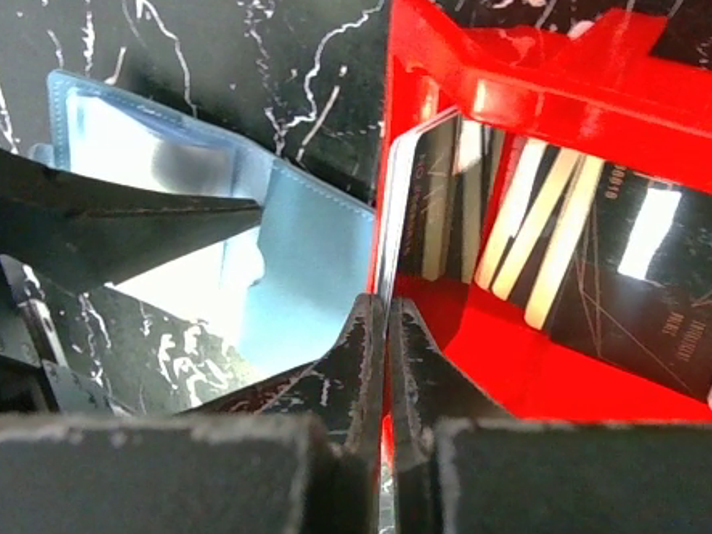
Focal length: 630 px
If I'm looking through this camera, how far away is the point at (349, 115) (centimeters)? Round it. 21 centimeters
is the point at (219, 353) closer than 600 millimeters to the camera yes
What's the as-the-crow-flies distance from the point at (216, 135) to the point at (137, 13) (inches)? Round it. 2 inches
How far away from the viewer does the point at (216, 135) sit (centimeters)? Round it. 25 centimeters
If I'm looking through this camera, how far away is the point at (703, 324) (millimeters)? 176 millimeters
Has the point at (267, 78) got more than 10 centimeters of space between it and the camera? yes
